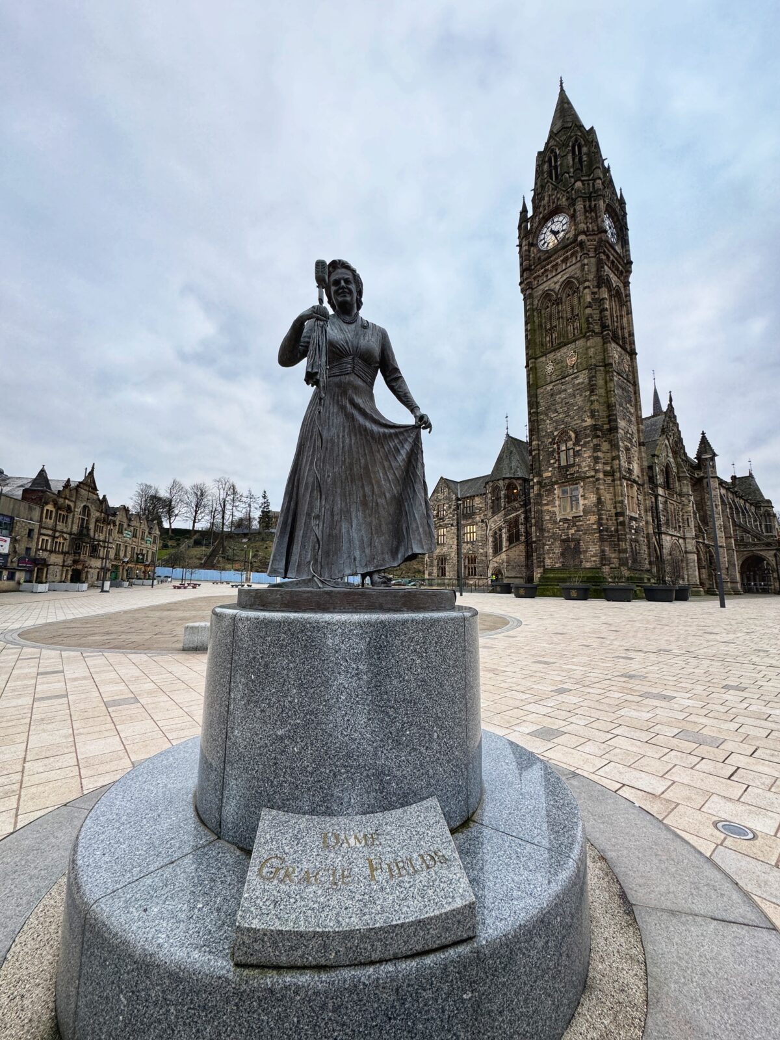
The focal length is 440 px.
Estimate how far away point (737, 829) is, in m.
2.545
